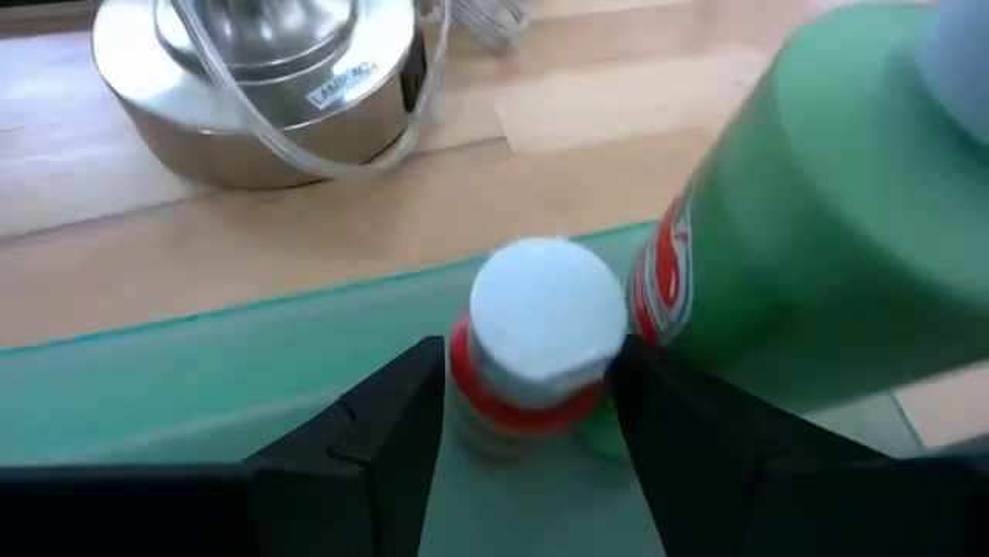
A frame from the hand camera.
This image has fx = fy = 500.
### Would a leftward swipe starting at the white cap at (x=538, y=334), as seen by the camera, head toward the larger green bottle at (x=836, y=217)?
no

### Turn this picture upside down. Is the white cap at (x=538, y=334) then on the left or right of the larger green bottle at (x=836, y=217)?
right

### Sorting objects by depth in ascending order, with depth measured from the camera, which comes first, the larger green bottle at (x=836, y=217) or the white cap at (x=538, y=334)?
the larger green bottle

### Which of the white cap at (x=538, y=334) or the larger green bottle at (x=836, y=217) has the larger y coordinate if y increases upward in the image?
the larger green bottle

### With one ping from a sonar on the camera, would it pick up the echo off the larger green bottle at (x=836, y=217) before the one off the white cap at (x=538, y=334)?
yes

